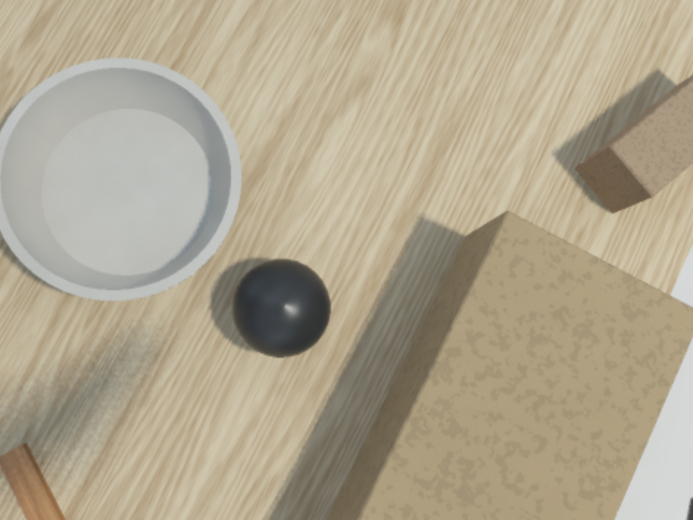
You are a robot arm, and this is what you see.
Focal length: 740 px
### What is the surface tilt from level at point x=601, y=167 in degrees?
90

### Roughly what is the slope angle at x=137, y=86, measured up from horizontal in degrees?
71

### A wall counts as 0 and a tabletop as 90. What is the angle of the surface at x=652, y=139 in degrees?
90

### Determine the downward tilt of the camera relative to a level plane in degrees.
80

